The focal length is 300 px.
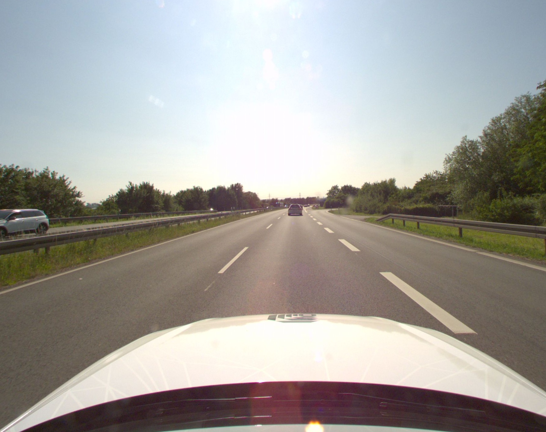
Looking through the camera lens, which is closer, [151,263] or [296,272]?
[296,272]

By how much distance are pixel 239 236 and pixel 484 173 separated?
90.2ft

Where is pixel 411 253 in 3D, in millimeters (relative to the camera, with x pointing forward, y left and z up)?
(8617, -4092, -1092)

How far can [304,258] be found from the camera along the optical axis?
8312mm

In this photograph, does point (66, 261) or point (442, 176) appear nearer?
point (66, 261)

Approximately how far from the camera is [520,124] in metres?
26.4

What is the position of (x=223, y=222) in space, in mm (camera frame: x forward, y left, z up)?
(25189, 4109, -531)

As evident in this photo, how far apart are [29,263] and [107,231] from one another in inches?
126

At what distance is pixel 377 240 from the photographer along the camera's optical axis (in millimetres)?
11737

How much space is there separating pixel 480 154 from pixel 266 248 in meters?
31.2

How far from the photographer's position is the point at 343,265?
23.8ft

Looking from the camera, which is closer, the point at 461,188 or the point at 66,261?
the point at 66,261

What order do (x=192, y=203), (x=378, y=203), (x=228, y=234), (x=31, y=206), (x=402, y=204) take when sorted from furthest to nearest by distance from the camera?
(x=192, y=203) → (x=378, y=203) → (x=402, y=204) → (x=31, y=206) → (x=228, y=234)

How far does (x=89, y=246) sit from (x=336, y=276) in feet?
26.8

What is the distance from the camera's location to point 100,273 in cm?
711

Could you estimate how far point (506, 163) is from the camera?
91.3 ft

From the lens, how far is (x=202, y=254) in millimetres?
9283

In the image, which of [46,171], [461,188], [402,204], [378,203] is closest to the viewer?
[461,188]

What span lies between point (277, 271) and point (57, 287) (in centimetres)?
430

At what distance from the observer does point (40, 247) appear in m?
8.00

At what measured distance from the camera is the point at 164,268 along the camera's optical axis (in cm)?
735

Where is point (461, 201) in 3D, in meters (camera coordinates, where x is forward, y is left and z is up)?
(30.28, -19.94, 1.53)

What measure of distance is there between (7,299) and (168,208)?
54.6 metres
